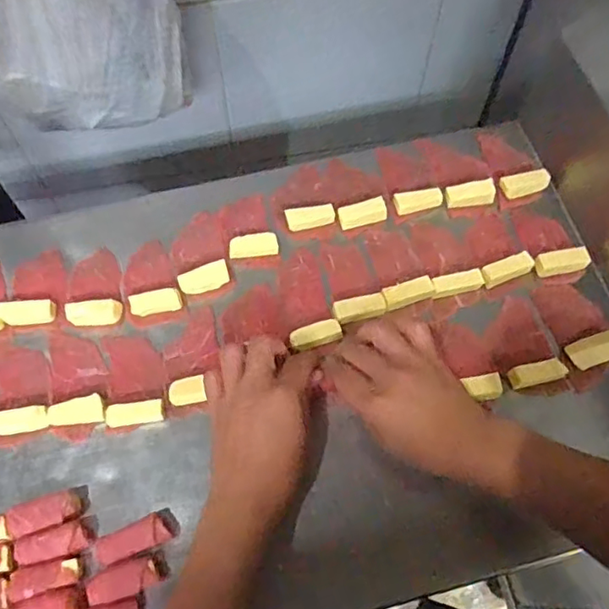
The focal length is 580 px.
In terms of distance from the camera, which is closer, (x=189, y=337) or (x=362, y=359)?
(x=362, y=359)

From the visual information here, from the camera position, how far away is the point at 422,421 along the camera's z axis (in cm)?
43.2

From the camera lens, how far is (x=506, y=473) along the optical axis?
41.2cm

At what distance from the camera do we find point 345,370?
18.45 inches

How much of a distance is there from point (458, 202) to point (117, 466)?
1.360ft

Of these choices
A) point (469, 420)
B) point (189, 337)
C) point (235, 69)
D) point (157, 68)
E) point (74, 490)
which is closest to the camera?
point (469, 420)

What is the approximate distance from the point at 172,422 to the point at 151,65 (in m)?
0.362

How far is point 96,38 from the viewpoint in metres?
0.558

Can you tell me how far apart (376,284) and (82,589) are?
0.356 metres

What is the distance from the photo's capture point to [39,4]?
20.35 inches

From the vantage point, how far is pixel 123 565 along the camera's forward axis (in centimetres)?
44.3

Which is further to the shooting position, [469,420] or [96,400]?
[96,400]

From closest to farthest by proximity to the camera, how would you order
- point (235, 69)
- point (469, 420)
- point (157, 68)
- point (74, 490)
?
1. point (469, 420)
2. point (74, 490)
3. point (157, 68)
4. point (235, 69)

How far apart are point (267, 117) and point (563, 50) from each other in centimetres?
45.9

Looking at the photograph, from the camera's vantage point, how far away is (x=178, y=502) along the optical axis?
48.7cm

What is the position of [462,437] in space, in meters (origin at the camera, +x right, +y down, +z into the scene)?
(0.115, 0.097, 0.426)

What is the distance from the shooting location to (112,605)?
0.429m

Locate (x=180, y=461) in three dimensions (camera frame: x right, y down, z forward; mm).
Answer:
(-106, 134, 501)

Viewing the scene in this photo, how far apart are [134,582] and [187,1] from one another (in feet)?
2.021

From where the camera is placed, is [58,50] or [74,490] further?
[58,50]

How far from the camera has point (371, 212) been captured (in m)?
0.593

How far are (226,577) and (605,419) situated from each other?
0.360 meters

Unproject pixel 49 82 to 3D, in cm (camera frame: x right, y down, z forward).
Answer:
(-25.6, -22.3, 58.7)
